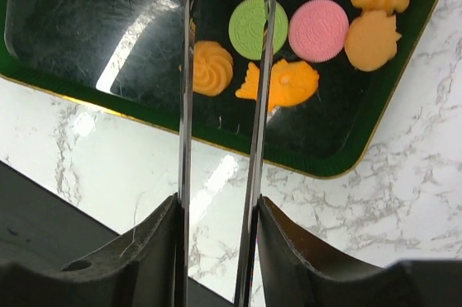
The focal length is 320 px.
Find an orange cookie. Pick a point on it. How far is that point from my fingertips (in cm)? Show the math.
Where the fingertips would meet: at (217, 203), depth ≈ 14.9 cm
Orange cookie: at (373, 37), depth ≈ 23.2 cm
Forward = object depth − fingertip depth = 23.2 − 14.9 = 8.3 cm
Right of the fingertips ≈ 11.2 cm
Down from the fingertips ≈ -10.8 cm
Distance = √(forward² + right² + down²) = √(8.3² + 11.2² + (-10.8)²) = 17.6 cm
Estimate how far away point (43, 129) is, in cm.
28.6
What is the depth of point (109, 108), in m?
0.255
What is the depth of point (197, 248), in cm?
31.7
